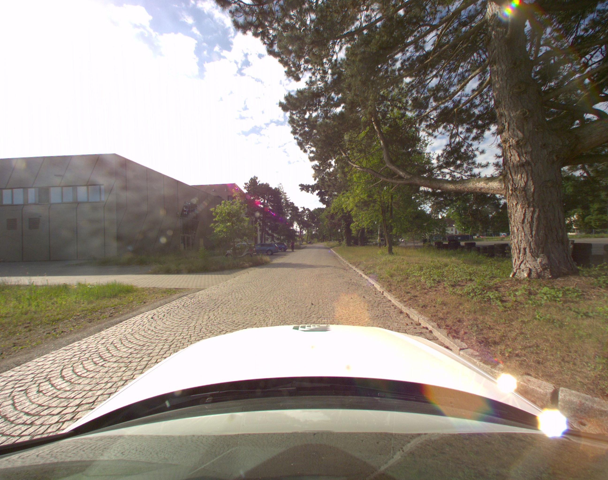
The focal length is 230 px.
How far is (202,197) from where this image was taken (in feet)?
122

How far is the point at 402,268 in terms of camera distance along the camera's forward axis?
940 centimetres

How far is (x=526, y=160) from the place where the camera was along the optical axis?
5.02 m

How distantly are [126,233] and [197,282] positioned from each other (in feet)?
62.8

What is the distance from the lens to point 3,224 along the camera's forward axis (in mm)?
22130

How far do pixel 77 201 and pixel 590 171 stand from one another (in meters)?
34.3

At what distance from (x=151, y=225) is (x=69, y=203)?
6.74 m

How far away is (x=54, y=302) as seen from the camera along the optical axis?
6156 mm

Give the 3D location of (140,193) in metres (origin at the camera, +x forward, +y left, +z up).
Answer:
(24.36, 18.01, 4.83)

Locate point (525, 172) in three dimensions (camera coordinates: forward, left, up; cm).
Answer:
(505, -483, 145)

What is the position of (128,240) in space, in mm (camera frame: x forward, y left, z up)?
(22755, 18013, -137)

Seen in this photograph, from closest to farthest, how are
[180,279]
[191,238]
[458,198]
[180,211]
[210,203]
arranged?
[180,279] < [458,198] < [180,211] < [191,238] < [210,203]

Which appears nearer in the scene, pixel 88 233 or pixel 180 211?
pixel 88 233

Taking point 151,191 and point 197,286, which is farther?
point 151,191

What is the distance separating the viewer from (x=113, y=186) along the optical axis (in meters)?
21.6

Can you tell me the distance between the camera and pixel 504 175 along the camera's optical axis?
5454 millimetres

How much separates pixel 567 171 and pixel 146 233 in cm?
3175

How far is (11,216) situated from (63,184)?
6338 millimetres

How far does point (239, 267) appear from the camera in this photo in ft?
46.5

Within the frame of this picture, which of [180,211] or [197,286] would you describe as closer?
[197,286]

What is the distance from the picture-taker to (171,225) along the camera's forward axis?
29231 millimetres

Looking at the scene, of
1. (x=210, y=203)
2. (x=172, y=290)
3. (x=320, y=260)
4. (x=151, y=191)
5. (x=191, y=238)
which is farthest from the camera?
(x=210, y=203)

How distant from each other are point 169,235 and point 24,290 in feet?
77.1
